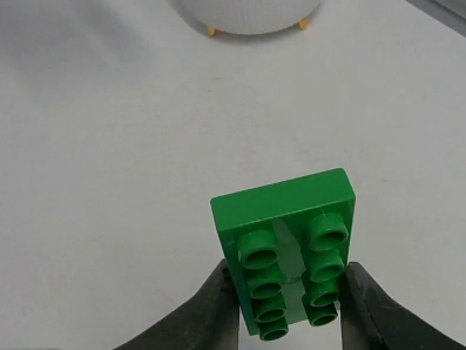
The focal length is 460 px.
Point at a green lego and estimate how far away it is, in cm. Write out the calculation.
Position in the image: (283, 233)
Edges: (230, 271), (349, 243)
Apparent size = √((349 - 230)² + (271 - 243)²) = 122 px
Real size ≈ 3.0 cm
Depth = focal length × real size / apparent size = 460 × 3.0 / 122 = 11.3 cm
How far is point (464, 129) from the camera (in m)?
0.384
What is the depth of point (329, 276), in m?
0.124
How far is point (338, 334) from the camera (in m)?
0.295
